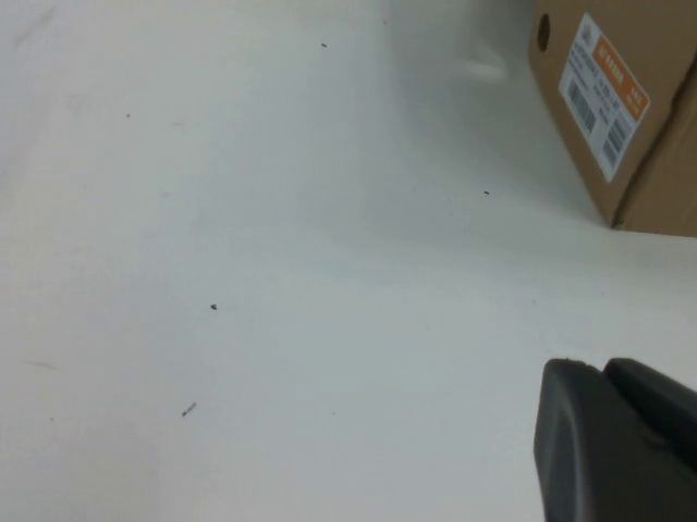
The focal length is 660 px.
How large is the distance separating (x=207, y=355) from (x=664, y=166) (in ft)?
0.76

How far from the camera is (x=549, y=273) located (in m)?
0.32

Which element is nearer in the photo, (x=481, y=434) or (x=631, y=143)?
(x=481, y=434)

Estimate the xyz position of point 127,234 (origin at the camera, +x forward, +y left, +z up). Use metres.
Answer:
(0.302, 0.098, 0.019)

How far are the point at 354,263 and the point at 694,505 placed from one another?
24.3 cm

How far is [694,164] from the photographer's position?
0.32 metres

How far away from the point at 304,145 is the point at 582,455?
1.032ft

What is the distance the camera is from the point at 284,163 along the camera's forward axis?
0.36 m

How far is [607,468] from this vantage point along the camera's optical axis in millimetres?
76

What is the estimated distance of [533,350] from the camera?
0.28m

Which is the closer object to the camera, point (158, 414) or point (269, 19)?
point (158, 414)

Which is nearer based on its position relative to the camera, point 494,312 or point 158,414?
point 158,414

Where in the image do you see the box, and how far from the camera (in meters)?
[643,121], 0.320 meters

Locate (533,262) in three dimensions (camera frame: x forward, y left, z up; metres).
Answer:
(0.324, -0.092, 0.006)

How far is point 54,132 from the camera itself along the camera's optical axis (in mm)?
352

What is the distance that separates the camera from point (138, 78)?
0.40 m

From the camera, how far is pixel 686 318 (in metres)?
0.31

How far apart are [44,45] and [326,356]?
29.6cm
